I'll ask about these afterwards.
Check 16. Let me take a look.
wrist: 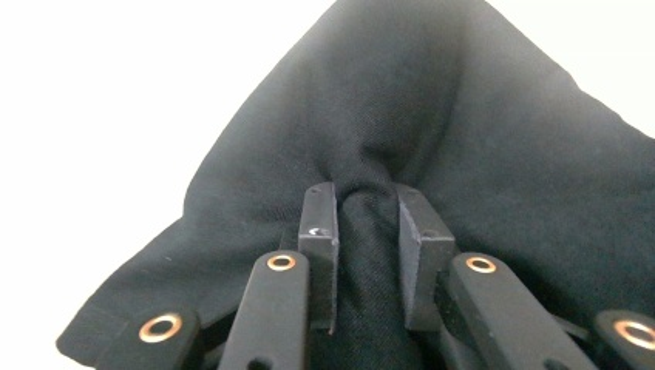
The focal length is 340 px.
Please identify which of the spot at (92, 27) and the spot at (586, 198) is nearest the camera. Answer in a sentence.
Weighing the spot at (92, 27) against the spot at (586, 198) for camera distance, the nearer is the spot at (586, 198).
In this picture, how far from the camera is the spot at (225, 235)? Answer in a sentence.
The spot at (225, 235) lies at roughly 4.1 in from the camera.
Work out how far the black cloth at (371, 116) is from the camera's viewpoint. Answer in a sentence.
The camera sees the black cloth at (371, 116) at a depth of 4.0 in.
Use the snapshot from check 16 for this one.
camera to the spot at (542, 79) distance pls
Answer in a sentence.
Measured from the camera, the spot at (542, 79) is 4.2 in away.
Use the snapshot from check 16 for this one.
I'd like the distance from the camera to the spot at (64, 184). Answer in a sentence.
The camera sees the spot at (64, 184) at a depth of 7.6 in.
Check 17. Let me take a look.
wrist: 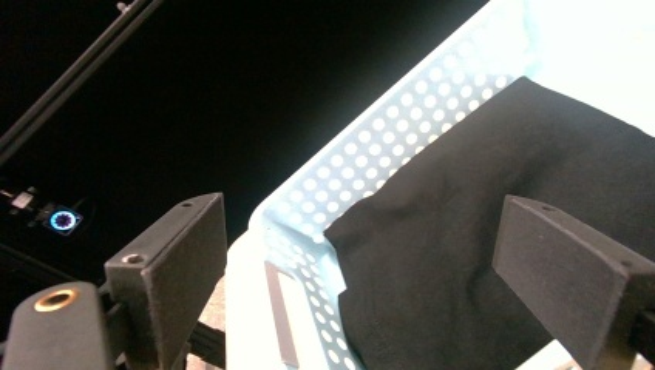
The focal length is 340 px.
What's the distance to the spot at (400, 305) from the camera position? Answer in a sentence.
The camera is separated from the spot at (400, 305) by 7.9 in.
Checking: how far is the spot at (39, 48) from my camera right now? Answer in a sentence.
The estimated depth of the spot at (39, 48) from the camera is 29.0 in.
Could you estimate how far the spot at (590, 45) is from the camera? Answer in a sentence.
The distance between the lens and the spot at (590, 45) is 9.7 in.
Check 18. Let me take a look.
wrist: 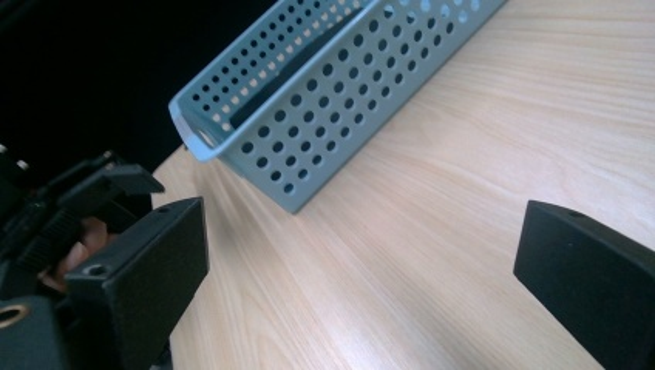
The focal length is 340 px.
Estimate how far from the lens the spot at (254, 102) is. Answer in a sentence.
The depth at the spot at (254, 102) is 15.6 in.
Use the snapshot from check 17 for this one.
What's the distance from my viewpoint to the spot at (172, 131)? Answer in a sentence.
Relative to the camera, the spot at (172, 131) sits at a depth of 36.2 in.
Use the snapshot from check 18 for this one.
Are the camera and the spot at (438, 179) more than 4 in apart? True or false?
true
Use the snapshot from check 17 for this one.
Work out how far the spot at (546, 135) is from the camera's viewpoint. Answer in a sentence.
Measured from the camera, the spot at (546, 135) is 8.7 in away.
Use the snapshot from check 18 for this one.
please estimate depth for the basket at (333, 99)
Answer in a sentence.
Looking through the camera, the basket at (333, 99) is about 9.4 in away.
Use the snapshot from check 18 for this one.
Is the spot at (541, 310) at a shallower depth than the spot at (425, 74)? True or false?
true
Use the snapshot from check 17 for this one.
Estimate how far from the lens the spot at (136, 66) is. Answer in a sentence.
The depth of the spot at (136, 66) is 31.9 in.
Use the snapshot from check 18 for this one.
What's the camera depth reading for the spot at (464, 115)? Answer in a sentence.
The range from the camera to the spot at (464, 115) is 9.2 in.
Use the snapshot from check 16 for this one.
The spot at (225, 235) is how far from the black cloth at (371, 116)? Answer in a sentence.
distance from the black cloth at (371, 116) to the spot at (225, 235) is roughly 2.3 in
